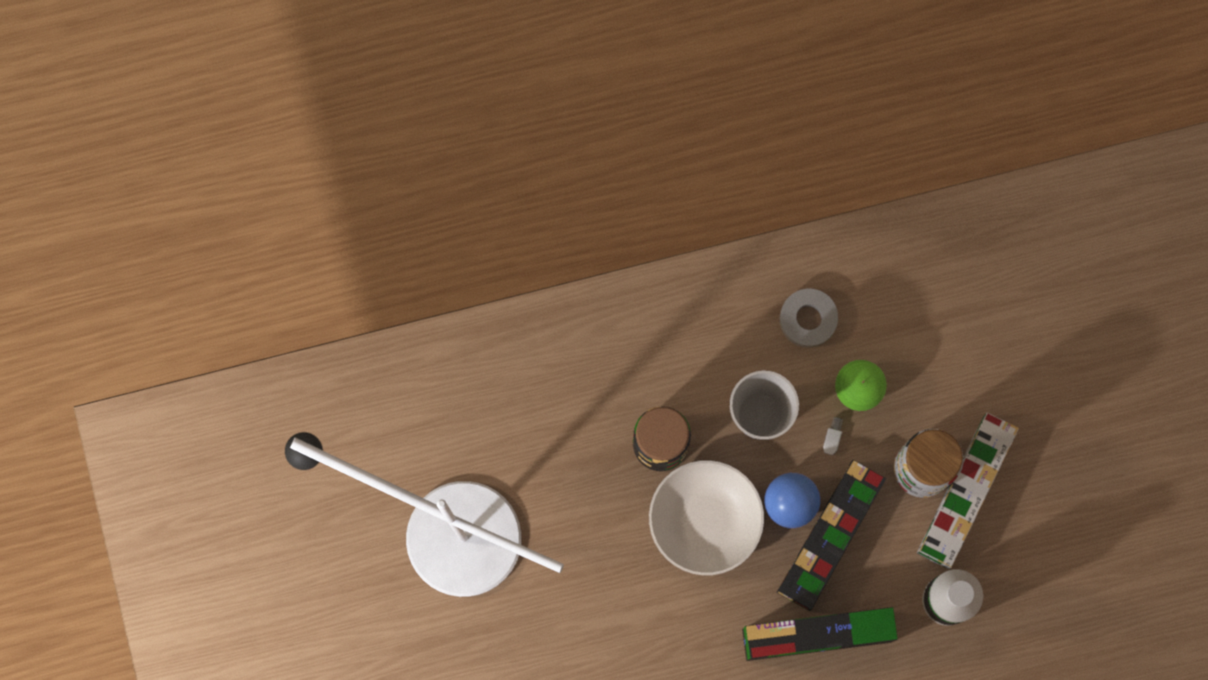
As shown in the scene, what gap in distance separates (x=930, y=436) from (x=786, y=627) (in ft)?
0.927

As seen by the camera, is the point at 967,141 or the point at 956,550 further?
the point at 967,141

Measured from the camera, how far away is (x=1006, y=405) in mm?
3643

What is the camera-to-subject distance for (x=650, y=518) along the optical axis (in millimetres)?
3587

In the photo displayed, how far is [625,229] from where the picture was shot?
440.0cm

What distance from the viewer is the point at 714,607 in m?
3.609

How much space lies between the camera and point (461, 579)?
360.0 centimetres

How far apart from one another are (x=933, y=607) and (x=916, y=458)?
179 mm

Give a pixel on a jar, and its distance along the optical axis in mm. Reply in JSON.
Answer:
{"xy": [928, 462], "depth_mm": 3495}

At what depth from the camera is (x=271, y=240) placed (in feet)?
14.433

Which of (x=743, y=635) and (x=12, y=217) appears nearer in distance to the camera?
(x=743, y=635)

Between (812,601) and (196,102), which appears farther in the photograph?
(196,102)

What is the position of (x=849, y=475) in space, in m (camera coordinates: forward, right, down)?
(3.595, 0.296, 0.164)

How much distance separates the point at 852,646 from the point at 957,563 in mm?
170

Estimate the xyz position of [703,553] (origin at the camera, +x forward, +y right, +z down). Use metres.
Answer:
(3.612, 0.121, 0.259)

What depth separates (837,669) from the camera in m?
3.598

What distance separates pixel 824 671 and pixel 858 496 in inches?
8.49

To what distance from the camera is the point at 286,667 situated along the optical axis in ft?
11.809

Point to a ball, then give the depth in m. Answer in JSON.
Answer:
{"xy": [298, 456], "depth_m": 3.306}
